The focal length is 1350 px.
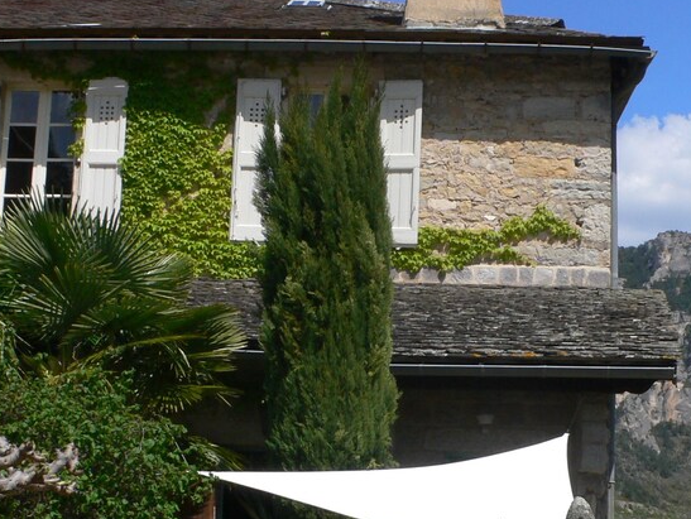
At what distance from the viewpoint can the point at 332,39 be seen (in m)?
11.4

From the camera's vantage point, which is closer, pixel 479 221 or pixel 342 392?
pixel 342 392

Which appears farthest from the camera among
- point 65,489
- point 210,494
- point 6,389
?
point 210,494

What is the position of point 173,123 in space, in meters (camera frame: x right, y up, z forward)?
(-1.49, 1.18, 11.82)

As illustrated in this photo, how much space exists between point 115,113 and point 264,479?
469 cm

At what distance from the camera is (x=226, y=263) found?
11538mm

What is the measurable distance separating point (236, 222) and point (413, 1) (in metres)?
2.61

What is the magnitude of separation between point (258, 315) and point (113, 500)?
2.74 meters

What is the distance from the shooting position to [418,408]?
10.4m

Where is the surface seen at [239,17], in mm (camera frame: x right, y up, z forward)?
(-992, 2263, 12765)

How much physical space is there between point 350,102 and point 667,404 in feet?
174

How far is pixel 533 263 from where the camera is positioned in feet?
37.4

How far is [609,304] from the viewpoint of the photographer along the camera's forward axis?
10.6m

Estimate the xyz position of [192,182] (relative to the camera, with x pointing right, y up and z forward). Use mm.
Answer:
(-1321, 663, 11727)

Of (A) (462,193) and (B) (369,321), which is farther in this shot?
(A) (462,193)

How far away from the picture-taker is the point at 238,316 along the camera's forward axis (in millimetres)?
9990

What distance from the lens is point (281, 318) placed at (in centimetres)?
941

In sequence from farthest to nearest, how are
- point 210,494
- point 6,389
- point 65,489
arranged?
point 210,494, point 6,389, point 65,489

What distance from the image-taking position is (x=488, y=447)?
33.7ft

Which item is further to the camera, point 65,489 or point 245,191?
point 245,191

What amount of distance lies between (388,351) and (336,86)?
2036mm

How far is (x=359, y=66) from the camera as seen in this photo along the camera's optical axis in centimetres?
1037

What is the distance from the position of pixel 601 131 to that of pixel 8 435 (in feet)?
19.7
